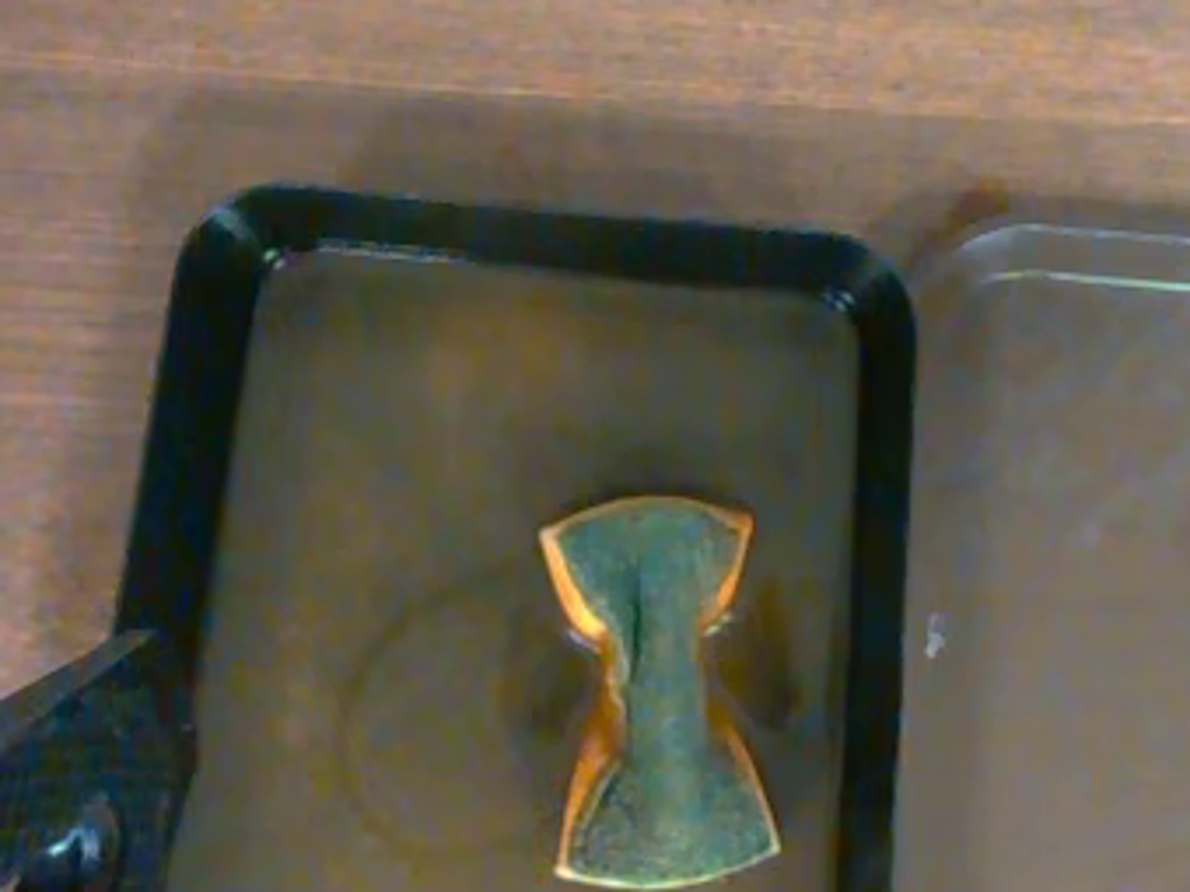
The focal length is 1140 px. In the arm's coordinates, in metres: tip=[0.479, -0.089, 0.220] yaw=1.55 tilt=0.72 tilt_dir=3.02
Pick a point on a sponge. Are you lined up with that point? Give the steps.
Sponge: at (652, 683)
Where the gripper would land, going straight down: (685, 620)
Gap right in the picture: about -0.008 m
Gap up in the picture: about -0.015 m
Picture right, in the arm's axes = (cos(yaw), sin(yaw)) = (cos(1.55), sin(1.55)) = (0.021, 1.000)
Picture up, in the arm's axes = (-sin(yaw), cos(yaw)) = (-1.000, 0.021)
Move = gap right * picture right + gap up * picture up = -0.008 * (0.021, 1.000) + (-0.015) * (-1.000, 0.021) = (0.015, -0.008) m
Target = tip + move = (0.479, -0.089) + (0.015, -0.008) = (0.494, -0.097) m
Distance to move = sqrt(0.015^2 + (-0.008)^2) = 0.017 m
Lined up (within 0.02 m)? 0.017 < 0.02, so yes
